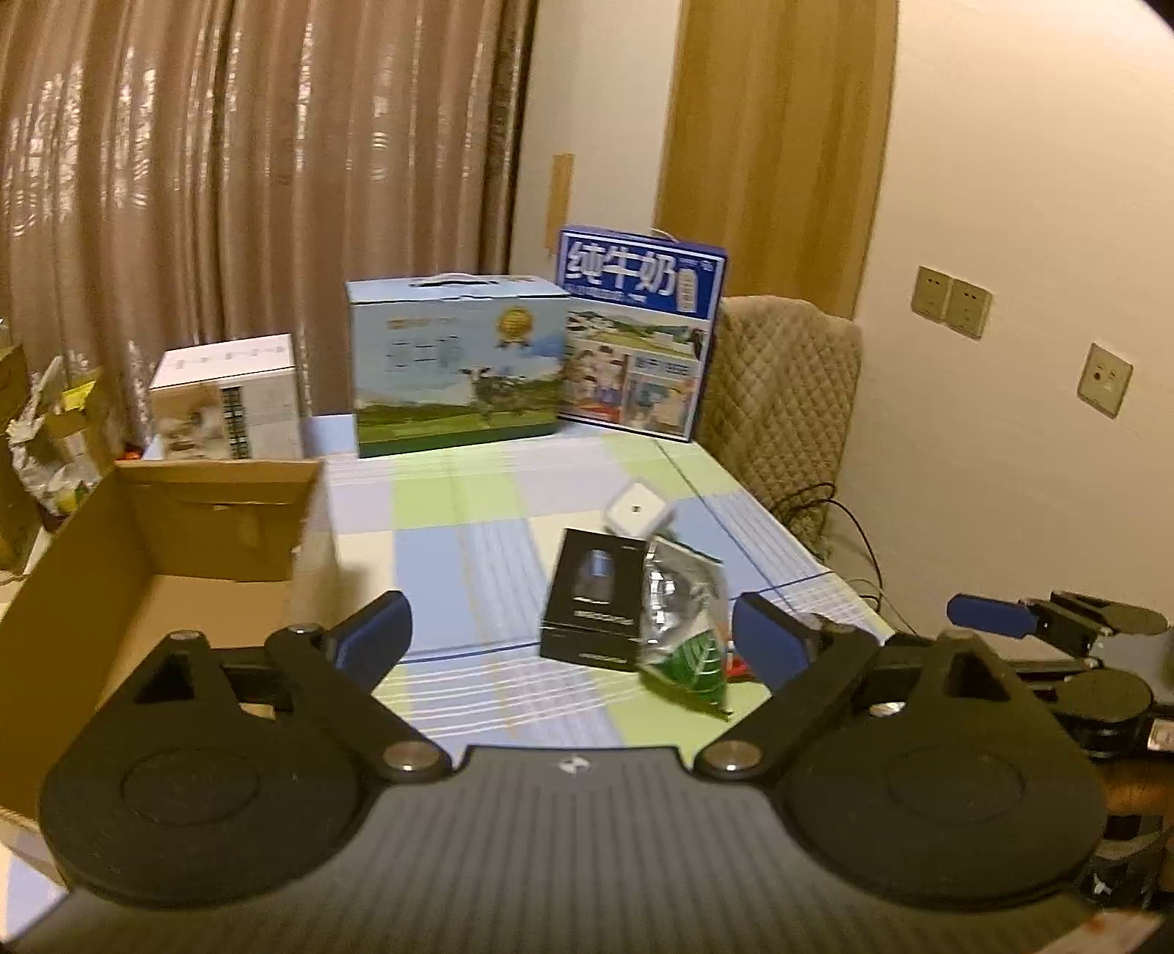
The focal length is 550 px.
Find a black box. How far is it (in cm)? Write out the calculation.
Position in the image: (596, 599)
Opposite edges: (549, 593), (641, 606)
Apparent size = sqrt((641 - 549)^2 + (606 - 593)^2) = 93 px
Real size ≈ 7.6 cm
Distance = focal length * real size / apparent size = 550 * 7.6 / 93 = 44.9 cm
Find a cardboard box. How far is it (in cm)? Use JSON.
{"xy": [158, 557], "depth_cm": 40.7}
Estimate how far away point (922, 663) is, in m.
0.077
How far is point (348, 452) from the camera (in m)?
0.667
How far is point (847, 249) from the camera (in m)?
0.929
